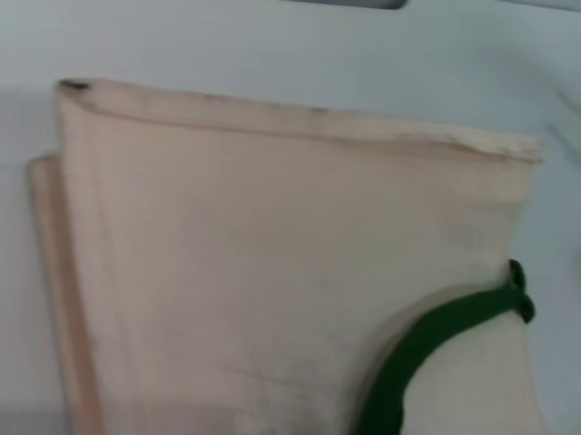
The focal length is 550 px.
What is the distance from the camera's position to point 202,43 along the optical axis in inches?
13.54

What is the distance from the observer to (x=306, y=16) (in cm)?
39.6

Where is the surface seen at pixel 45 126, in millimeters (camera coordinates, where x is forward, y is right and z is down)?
(282, -120, -47)

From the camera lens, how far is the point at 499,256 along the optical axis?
375mm

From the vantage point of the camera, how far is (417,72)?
16.76 inches

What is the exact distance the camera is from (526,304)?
365 mm

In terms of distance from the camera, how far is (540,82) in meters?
0.50

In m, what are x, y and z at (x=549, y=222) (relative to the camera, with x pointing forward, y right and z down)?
(0.421, 0.200, 0.002)

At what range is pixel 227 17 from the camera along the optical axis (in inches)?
14.27

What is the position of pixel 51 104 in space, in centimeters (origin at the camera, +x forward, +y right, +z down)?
(28.7, -12.0, -5.9)

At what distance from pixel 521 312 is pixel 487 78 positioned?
20.7cm

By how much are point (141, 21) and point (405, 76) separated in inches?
7.70

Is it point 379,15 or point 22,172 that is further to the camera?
point 379,15

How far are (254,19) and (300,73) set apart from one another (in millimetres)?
48

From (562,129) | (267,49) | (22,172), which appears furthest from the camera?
(562,129)

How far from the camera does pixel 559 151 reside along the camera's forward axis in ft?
1.55

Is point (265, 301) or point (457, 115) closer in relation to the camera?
point (265, 301)

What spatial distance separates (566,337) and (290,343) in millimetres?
206

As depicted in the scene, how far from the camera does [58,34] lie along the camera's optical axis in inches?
12.05

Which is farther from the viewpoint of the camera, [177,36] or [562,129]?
[562,129]

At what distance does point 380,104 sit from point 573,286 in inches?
7.43

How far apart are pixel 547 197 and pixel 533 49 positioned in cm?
16.6

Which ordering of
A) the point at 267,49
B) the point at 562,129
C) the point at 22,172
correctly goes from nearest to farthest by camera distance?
1. the point at 22,172
2. the point at 267,49
3. the point at 562,129
